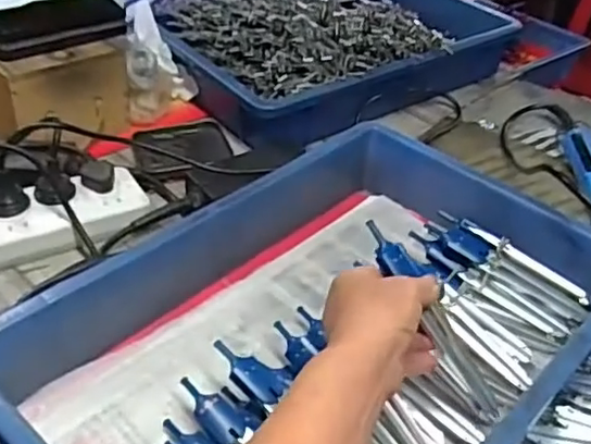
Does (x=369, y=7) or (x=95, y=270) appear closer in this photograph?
(x=95, y=270)

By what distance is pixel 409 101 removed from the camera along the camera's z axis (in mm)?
849

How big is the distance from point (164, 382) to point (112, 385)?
37 mm

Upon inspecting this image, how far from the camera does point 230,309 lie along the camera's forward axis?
0.550m

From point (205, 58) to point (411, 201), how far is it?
326 mm

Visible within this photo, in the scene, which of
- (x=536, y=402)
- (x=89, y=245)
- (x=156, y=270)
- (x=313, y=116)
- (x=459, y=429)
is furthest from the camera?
(x=313, y=116)

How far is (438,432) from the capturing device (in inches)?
18.03

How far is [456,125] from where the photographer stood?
83.1 centimetres

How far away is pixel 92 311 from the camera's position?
1.605 feet

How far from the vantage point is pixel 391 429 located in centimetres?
44.7

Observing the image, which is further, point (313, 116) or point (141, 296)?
point (313, 116)

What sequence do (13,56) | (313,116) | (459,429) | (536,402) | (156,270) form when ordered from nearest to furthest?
(536,402) < (459,429) < (156,270) < (13,56) < (313,116)

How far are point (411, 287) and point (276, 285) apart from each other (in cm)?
20.1

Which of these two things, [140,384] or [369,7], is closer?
[140,384]

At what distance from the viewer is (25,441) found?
14.41 inches

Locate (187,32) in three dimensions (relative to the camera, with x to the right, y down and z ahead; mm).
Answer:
(-139, -243, 848)

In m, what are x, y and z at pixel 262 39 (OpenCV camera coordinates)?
(-0.040, -0.219, 0.796)

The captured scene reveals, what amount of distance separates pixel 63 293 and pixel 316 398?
0.230 m

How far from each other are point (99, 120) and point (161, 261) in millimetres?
294

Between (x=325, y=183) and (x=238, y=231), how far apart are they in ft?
0.411

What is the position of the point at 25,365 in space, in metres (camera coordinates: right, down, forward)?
(-0.184, 0.097, 0.456)

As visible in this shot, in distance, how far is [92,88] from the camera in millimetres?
725

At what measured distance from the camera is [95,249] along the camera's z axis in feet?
1.942
